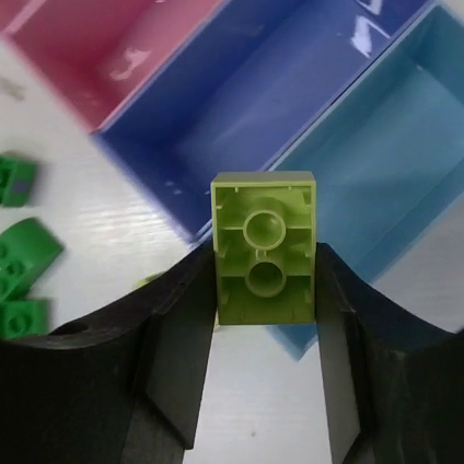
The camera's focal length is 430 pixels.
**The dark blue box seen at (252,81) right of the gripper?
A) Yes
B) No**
B

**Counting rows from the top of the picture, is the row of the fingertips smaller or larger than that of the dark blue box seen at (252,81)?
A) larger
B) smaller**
A

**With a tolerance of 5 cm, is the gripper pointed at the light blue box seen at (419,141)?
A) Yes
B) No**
B

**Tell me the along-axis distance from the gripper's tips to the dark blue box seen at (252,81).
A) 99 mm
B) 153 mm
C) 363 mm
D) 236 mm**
B

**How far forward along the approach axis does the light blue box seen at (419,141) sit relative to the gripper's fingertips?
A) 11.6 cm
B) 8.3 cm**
A

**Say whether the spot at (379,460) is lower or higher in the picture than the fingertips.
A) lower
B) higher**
A

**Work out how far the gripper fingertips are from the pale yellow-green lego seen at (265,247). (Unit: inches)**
0.7 in

